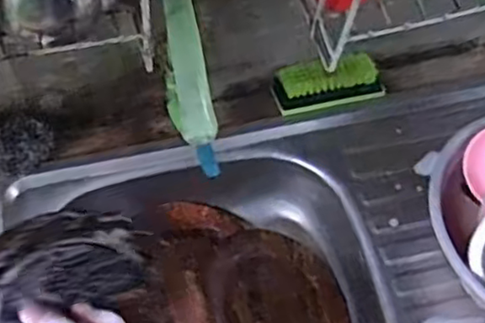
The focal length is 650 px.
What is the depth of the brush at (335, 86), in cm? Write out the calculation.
Edge pixels: (273, 96), (379, 72)
Real size parallel to the image plane ≈ 13.7 cm
Apparent size = sqrt((379 - 273)^2 + (96 - 72)^2) = 109 px
Distance = focal length * real size / apparent size = 650 * 13.7 / 109 = 81.7 cm
